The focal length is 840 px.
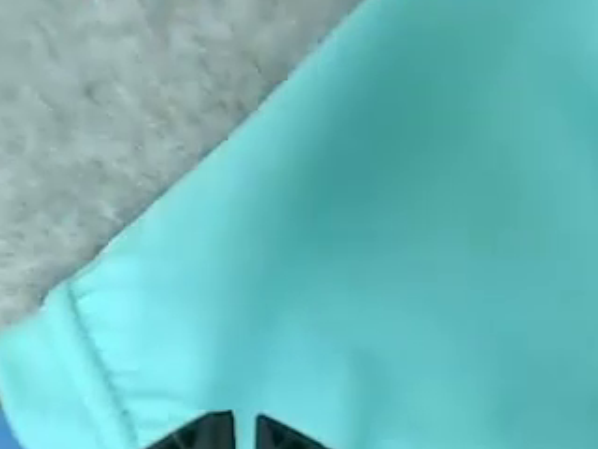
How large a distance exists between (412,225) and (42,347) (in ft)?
0.329

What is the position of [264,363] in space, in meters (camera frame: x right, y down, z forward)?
(-0.009, 0.036, 0.214)

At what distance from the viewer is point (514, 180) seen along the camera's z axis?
0.213m

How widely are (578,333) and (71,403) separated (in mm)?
127

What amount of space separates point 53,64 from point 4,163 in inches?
1.25

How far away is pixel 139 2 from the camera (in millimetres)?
243

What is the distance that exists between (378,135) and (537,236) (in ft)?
0.155

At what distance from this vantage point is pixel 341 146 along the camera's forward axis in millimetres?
219

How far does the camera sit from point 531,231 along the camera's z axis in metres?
0.211

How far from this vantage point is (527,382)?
20.7 centimetres

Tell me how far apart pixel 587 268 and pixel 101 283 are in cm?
12.4

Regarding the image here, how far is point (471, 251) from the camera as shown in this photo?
0.212 meters

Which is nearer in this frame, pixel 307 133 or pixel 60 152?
pixel 307 133

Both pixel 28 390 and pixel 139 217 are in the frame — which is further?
pixel 139 217

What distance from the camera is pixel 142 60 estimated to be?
241 mm

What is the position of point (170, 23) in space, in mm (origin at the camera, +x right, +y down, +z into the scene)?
(-36, -56, 240)

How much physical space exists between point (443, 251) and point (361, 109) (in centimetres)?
4.2

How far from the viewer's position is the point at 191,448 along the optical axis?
120 millimetres

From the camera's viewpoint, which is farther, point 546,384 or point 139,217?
point 139,217

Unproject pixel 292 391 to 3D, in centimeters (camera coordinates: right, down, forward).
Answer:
(-0.2, 4.3, 21.3)

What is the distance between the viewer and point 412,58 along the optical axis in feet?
0.722
